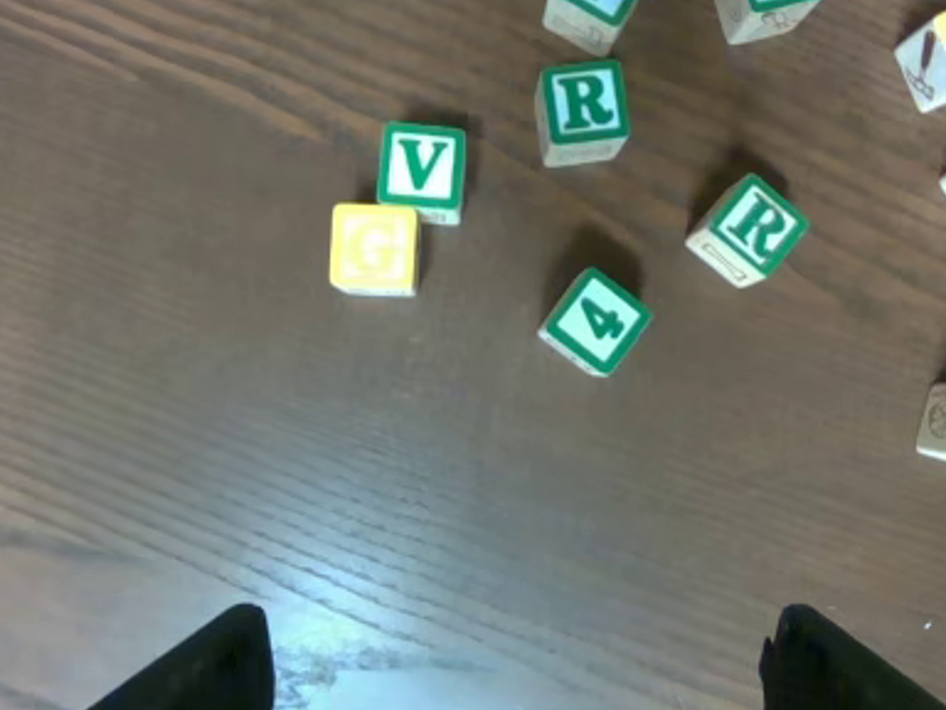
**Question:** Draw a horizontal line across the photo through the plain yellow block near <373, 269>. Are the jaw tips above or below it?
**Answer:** Below.

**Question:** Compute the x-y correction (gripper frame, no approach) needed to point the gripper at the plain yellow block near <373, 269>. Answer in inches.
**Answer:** Left: 2.0in, down: 0.9in.

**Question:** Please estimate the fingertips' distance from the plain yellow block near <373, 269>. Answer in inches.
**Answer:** About 8.4in.

